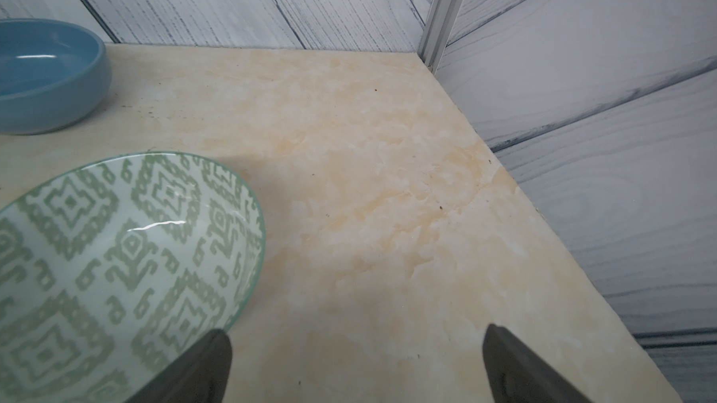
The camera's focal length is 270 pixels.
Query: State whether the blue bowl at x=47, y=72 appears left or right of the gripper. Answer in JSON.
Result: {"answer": "left"}
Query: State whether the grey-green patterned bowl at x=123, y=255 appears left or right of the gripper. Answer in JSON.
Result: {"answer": "left"}
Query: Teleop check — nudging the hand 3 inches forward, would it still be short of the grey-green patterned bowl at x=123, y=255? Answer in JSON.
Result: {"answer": false}
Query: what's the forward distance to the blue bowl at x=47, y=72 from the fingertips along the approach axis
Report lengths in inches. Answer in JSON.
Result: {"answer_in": 7.4}
